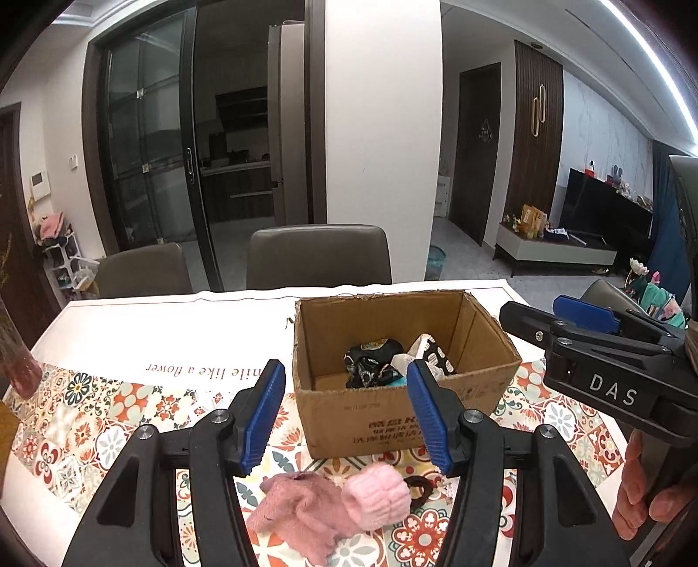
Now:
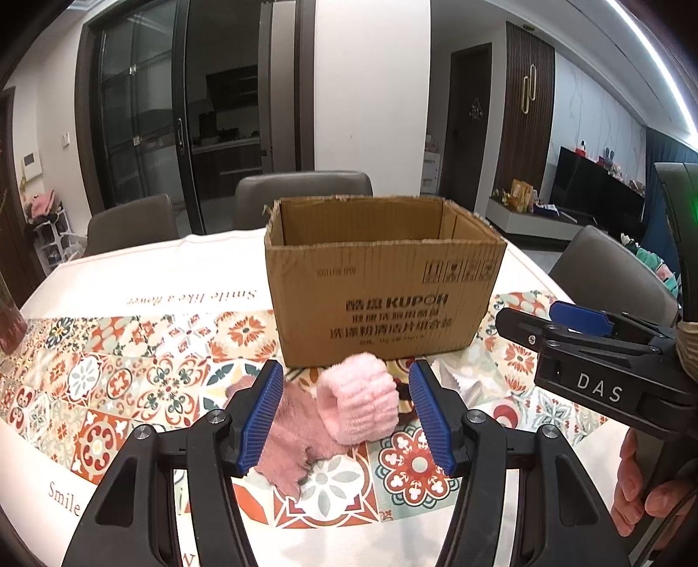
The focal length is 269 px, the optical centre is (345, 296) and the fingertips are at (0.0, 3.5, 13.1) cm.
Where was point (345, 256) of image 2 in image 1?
[371, 397]
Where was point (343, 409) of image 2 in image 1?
[366, 513]
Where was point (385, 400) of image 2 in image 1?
[400, 503]
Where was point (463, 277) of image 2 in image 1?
[477, 394]
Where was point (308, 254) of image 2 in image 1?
[337, 397]
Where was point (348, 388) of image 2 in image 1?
[370, 499]
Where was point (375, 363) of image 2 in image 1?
[393, 477]
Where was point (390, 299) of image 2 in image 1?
[408, 418]
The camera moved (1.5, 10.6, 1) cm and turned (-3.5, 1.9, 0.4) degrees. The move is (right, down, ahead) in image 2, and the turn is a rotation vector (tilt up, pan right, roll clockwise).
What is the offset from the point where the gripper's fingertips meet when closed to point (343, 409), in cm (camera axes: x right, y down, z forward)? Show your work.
Same point in image 1: (366, 513)
Lens distortion: too large to triangulate
Depth ≈ 19.6 cm
Right of the camera ≈ -0.2 cm
Down from the camera ≈ 8.7 cm
From the fingertips = (right, down, depth) - fingertips = (-0.2, 8.7, 19.6) - (0.0, 3.5, 13.1) = (-0.2, 5.2, 6.5) cm
Would the fingertips close on that exact spot? no
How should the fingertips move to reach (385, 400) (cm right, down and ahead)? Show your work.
Same point in image 1: (400, 503)
Lens distortion: too large to triangulate
Depth ≈ 20.6 cm
Right of the camera ≈ 3.2 cm
Down from the camera ≈ 8.5 cm
From the fingertips = (right, down, depth) - fingertips = (3.2, 8.5, 20.6) - (0.0, 3.5, 13.1) = (3.2, 5.0, 7.5) cm
Would the fingertips close on that exact spot? no
